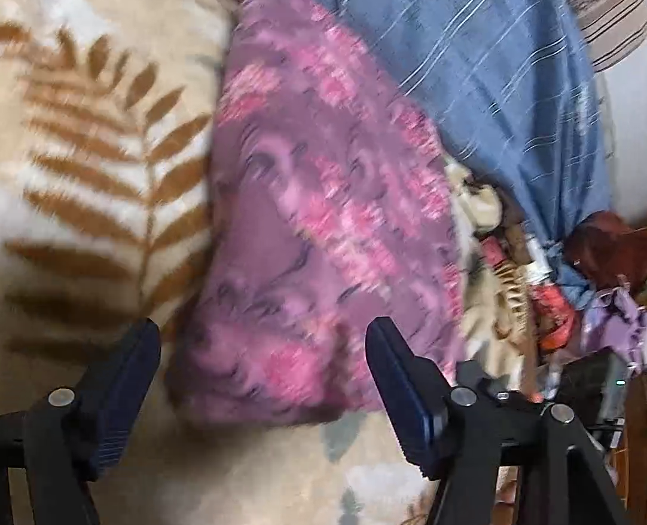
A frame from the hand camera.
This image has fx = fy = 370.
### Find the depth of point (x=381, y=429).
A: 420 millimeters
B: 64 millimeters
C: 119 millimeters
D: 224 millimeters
D: 224 millimeters

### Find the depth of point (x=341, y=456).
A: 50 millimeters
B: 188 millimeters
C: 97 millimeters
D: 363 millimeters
B: 188 millimeters

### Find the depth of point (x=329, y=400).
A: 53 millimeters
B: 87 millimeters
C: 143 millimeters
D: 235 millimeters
C: 143 millimeters

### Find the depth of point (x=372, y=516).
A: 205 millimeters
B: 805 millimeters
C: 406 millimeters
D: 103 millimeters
A: 205 millimeters

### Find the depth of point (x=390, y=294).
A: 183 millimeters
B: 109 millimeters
A: 183 millimeters

